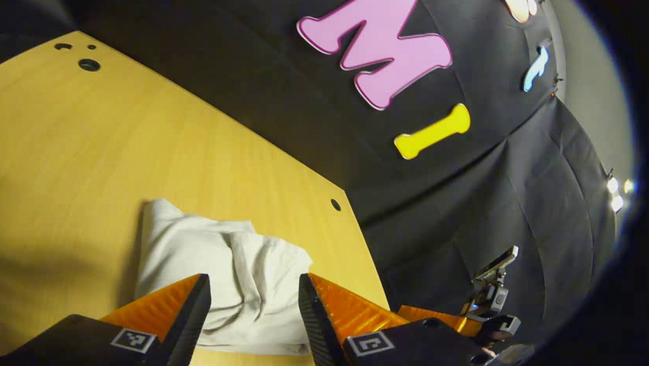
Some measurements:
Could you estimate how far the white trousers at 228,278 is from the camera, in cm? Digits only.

26.5

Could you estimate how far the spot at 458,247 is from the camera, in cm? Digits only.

98.1

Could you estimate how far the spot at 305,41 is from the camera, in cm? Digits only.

46.2

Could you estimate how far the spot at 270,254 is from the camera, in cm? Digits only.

31.5

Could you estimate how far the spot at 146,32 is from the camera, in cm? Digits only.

35.2

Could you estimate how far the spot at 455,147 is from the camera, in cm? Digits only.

89.8

